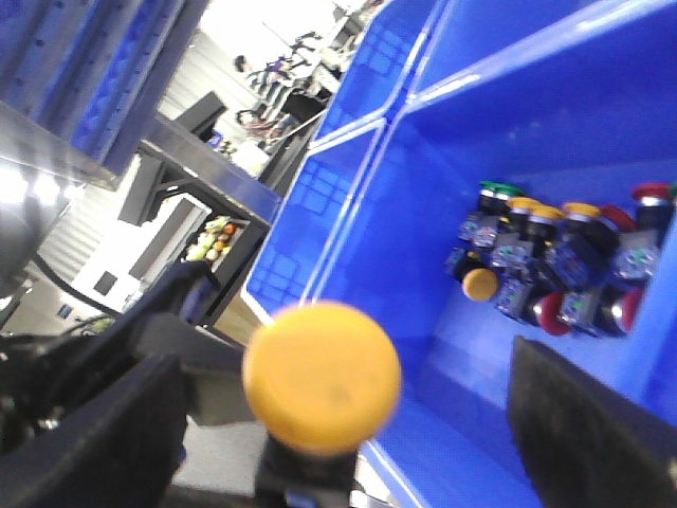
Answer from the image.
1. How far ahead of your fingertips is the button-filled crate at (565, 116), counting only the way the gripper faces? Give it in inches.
14.2 inches
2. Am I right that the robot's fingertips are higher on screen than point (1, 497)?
yes
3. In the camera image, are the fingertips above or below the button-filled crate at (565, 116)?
below
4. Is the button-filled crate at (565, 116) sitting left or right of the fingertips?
right
